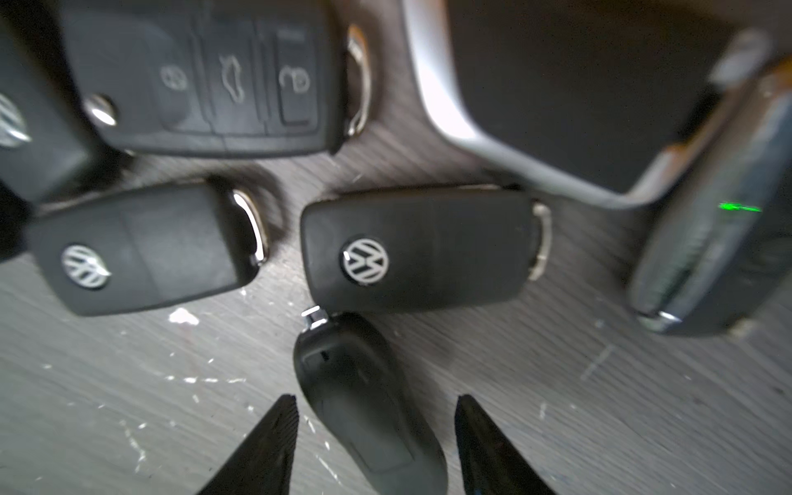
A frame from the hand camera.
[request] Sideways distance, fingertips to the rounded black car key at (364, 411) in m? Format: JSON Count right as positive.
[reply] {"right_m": -0.007}
